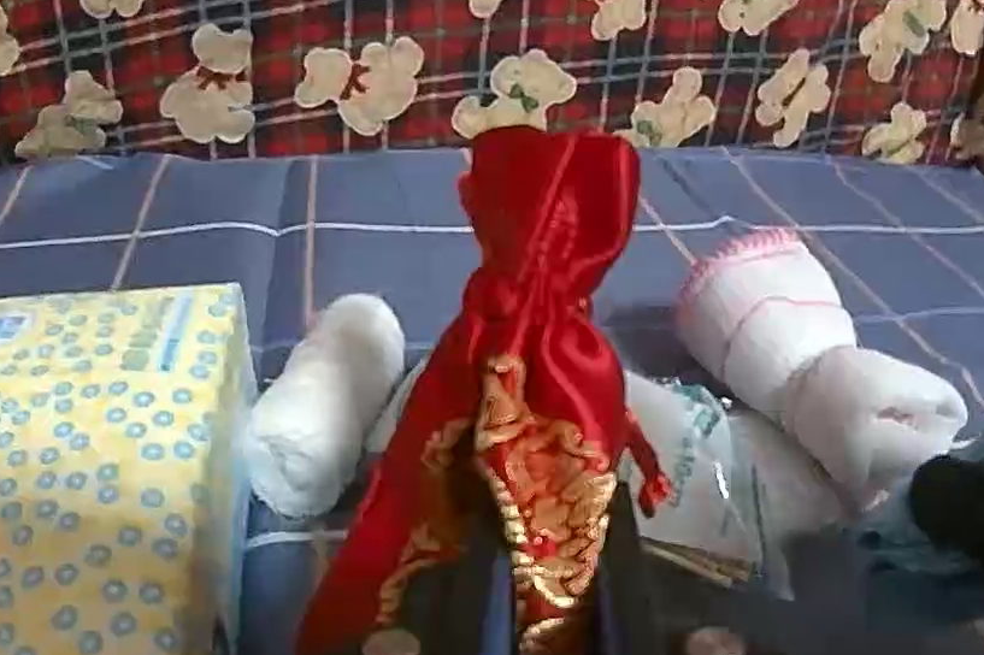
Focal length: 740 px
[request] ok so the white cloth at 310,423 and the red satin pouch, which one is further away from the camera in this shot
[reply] I think the white cloth.
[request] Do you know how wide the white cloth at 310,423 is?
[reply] roughly 2.8 centimeters
